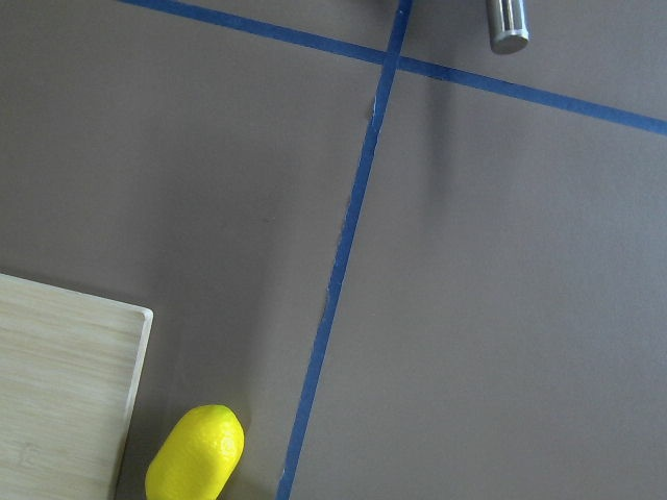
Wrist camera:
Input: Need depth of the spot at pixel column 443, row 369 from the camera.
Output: 37.6 centimeters.
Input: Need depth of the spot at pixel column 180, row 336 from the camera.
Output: 37.4 centimeters.
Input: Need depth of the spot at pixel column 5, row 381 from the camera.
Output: 36.2 centimeters.
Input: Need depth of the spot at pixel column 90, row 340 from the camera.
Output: 36.4 centimeters.
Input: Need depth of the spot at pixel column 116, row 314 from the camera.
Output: 36.5 centimeters.
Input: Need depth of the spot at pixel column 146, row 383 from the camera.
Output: 37.4 centimeters.
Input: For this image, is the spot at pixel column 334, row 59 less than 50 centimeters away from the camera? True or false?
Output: True.
